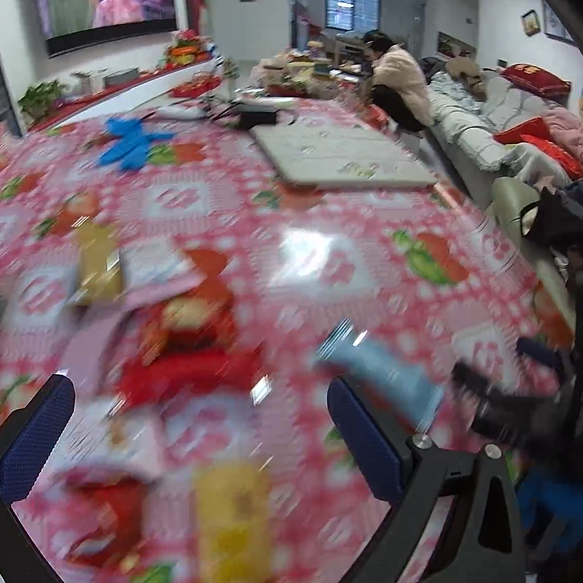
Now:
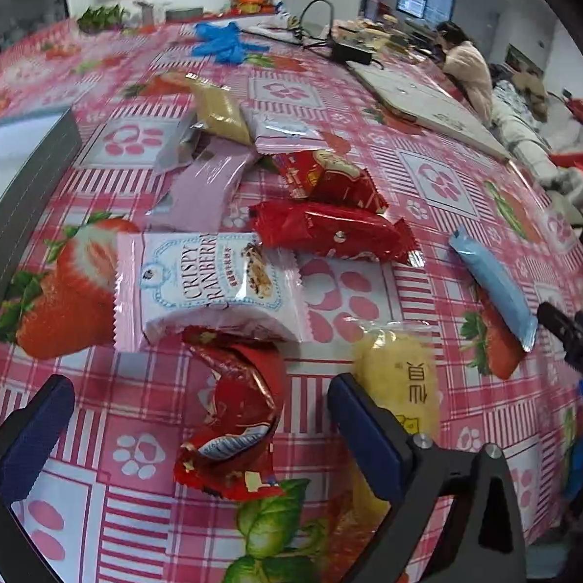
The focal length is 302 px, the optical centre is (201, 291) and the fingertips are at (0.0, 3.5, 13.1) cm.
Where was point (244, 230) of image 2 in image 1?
[115, 389]
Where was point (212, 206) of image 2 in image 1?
[90, 374]
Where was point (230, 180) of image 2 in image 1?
[104, 346]
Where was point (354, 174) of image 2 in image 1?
[197, 325]
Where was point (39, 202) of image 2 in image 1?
out of view
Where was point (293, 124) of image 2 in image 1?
[161, 263]
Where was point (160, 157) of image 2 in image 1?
[61, 315]
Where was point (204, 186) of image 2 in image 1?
[84, 355]
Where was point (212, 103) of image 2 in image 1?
[92, 260]
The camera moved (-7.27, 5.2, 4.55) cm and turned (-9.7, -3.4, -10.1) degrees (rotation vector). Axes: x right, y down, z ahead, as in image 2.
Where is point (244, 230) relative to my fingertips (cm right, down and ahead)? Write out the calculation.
In image 1: (115, 389)
Lens distortion: small
Corrected for the turn = (115, 389) rotated by (9.7, 3.4, 10.1) degrees = (126, 320)
Parallax in x = 126 - 244 = -118 px
Pixels from centre = 126 - 201 = -75 px
Depth = (focal length * move right - pixels from centre * move ahead) / parallax = (302 * (-7.27) - (-75) * 4.55) / (-118) = (-2195.54 - (-341.25)) / (-118) = -1854.29 / (-118) = 15.7 cm
Right of the camera = (x - centre x) * depth / focal length = (244 - 201) * 15.7 / 302 = 2.2 cm
Down from the camera = (y - centre y) * depth / focal length = (230 - 291) * 15.7 / 302 = -3.2 cm
From the fingertips = (right, down, depth) - fingertips = (2.2, -3.2, 15.7) - (0.0, 3.5, 13.1) = (2.2, -6.7, 2.6) cm
Between the fingers? no
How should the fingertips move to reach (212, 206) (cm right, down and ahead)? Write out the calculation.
In image 1: (90, 374)
Lens distortion: too large to triangulate
Depth by eye ≈ 14.4 cm
Right of the camera ≈ 0.6 cm
Down from the camera ≈ -4.2 cm
From the fingertips = (right, down, depth) - fingertips = (0.6, -4.2, 14.4) - (0.0, 3.5, 13.1) = (0.6, -7.7, 1.3) cm
Between the fingers? no
